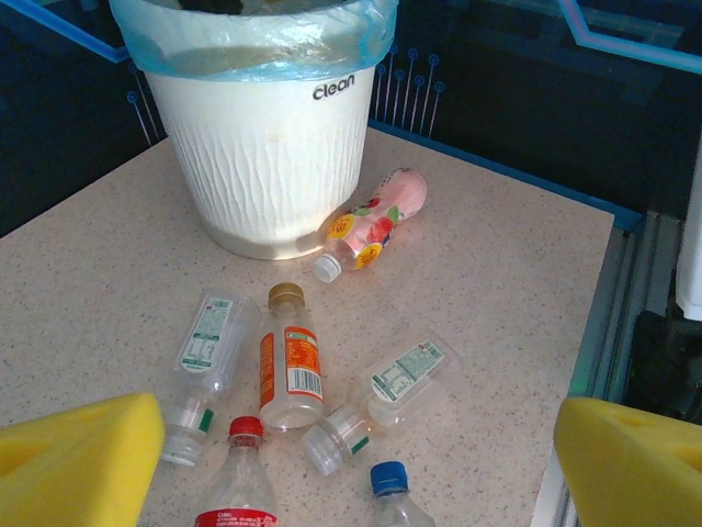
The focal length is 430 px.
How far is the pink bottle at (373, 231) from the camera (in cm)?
53.1
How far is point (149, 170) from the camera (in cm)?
67.0
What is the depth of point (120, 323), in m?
0.484
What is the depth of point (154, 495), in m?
0.369
